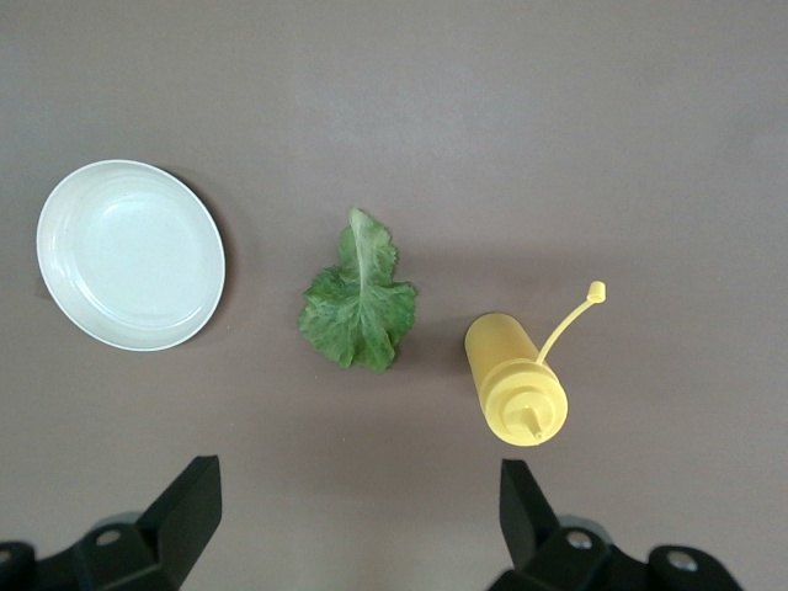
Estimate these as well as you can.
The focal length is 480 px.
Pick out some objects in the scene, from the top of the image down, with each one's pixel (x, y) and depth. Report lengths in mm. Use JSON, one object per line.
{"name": "white plate", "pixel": [128, 253], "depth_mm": 508}
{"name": "green lettuce leaf", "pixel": [353, 312], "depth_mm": 499}
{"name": "yellow squeeze bottle", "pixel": [523, 403], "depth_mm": 346}

